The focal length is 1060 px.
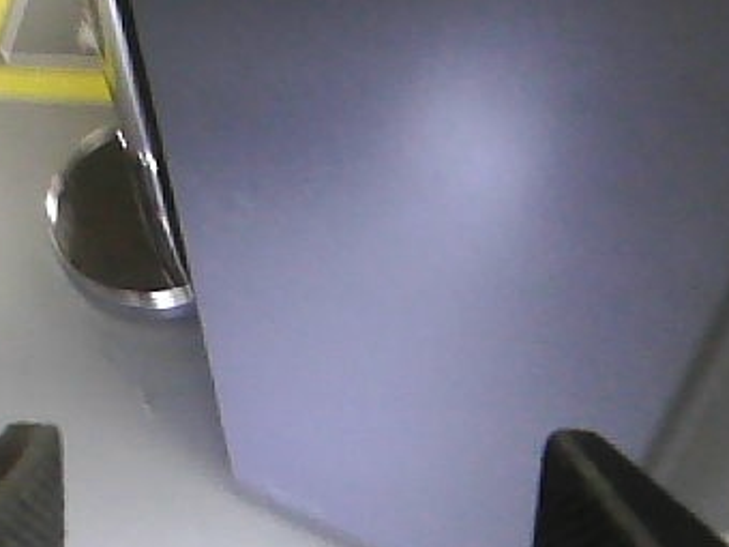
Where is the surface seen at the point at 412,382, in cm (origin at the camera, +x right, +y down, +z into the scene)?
(3.4, 7.7, 76.0)

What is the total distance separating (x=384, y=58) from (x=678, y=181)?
15.0cm

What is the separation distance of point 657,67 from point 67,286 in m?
0.893

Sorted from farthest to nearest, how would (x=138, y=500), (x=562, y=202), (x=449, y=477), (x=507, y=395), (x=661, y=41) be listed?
(x=138, y=500) → (x=449, y=477) → (x=507, y=395) → (x=562, y=202) → (x=661, y=41)

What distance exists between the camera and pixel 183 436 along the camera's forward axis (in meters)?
1.251

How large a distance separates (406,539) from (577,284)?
0.544 m

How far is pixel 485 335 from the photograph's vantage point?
66.9 centimetres

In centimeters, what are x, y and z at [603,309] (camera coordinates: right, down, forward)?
(13.5, 2.0, 61.1)

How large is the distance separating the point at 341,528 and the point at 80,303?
0.406 metres

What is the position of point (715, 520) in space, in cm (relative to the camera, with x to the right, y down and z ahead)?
(31.1, 21.9, 97.9)

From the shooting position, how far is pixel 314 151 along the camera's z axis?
0.574 metres

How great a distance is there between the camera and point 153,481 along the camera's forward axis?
121.2 centimetres

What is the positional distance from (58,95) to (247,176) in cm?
86.6

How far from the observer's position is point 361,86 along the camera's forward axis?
523 mm

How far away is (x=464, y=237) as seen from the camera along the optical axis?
0.590 meters

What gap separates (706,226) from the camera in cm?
53.4

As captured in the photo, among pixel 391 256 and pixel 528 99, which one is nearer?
pixel 528 99

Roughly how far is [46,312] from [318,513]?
364 mm

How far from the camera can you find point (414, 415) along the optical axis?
0.807m

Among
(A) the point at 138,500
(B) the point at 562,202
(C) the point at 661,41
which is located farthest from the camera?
(A) the point at 138,500

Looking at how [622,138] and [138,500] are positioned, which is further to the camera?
[138,500]

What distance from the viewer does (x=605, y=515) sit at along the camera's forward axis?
0.331 feet
